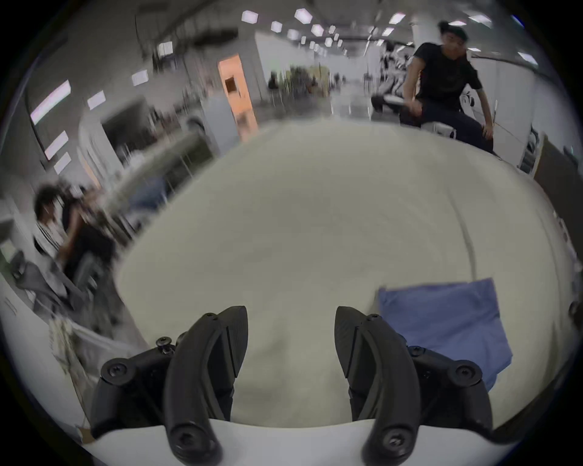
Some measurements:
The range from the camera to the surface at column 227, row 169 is 65.8 centimeters.
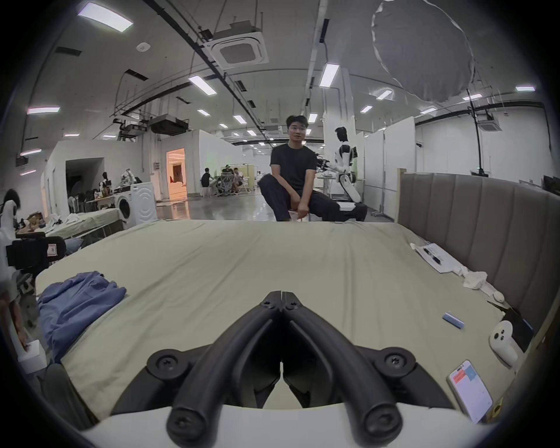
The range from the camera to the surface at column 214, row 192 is 656.9 centimeters.
